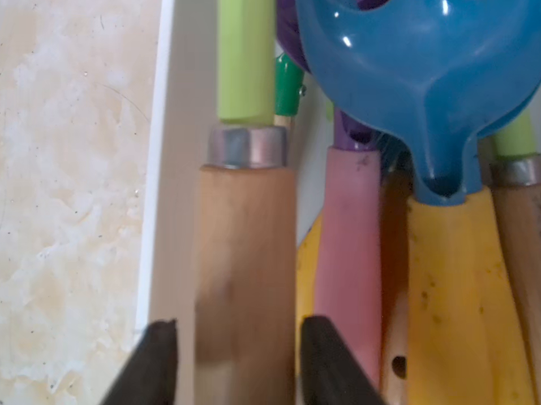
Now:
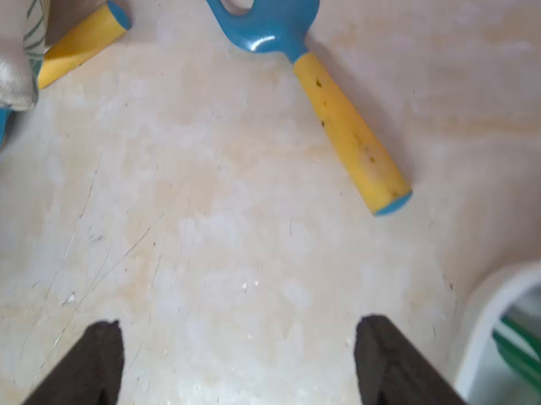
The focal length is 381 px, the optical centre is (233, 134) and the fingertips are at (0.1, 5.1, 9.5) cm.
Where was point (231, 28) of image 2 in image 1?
out of view
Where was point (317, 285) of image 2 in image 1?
[133, 57]
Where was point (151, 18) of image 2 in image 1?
out of view
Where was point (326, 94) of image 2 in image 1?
out of view
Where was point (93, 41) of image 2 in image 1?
out of view
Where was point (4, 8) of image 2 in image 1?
out of view
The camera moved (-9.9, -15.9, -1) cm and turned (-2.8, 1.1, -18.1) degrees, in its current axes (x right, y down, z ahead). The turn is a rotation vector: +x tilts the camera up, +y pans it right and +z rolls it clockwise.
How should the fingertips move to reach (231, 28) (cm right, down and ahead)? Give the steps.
In image 1: out of view, so can't triangulate
Estimated depth ≈ 27.1 cm
Right of the camera ≈ -0.1 cm
Down from the camera ≈ -7.0 cm
Offset = (right, down, depth) − fingertips = (-0.1, -7.0, 27.1) − (0.1, 5.1, 9.5) = (-0.2, -12.1, 17.6) cm
Is that point where the fingertips would close? no
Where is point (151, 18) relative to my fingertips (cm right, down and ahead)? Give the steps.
In image 1: out of view, so can't triangulate
Estimated depth ≈ 30.8 cm
Right of the camera ≈ -6.6 cm
Down from the camera ≈ -8.8 cm
Offset = (right, down, depth) − fingertips = (-6.6, -8.8, 30.8) − (0.1, 5.1, 9.5) = (-6.7, -13.9, 21.3) cm
Is that point where the fingertips would close? no
